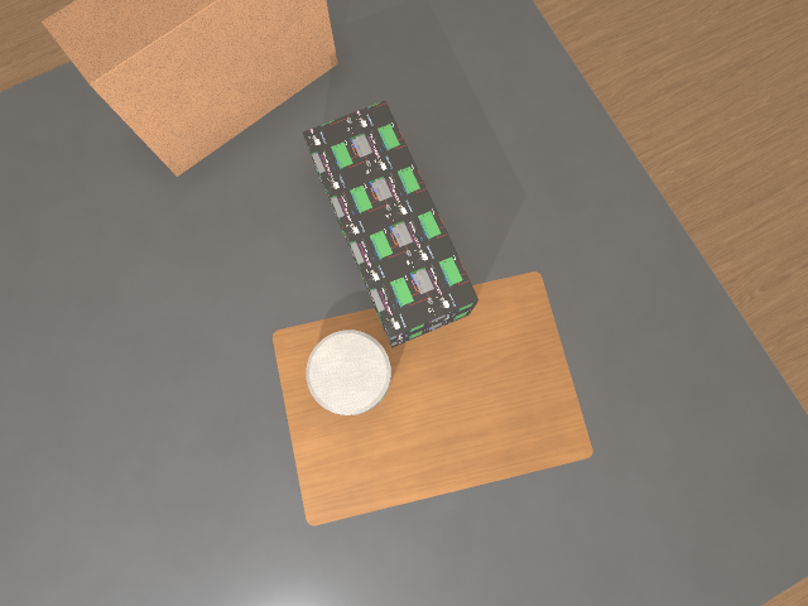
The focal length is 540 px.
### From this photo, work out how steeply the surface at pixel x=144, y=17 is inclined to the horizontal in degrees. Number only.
0

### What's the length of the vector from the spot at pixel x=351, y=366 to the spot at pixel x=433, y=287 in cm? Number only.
11.5

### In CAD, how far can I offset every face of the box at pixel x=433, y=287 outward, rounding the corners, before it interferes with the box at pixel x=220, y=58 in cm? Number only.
8.8

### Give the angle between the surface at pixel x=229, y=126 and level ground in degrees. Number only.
90

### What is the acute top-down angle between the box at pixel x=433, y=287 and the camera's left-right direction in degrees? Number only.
67

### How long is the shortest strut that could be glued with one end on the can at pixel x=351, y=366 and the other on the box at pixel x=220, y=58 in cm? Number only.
25.8

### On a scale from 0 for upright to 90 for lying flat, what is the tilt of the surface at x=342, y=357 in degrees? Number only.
90

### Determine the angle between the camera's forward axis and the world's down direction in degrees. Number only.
12

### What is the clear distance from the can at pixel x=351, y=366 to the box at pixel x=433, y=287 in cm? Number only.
0.8

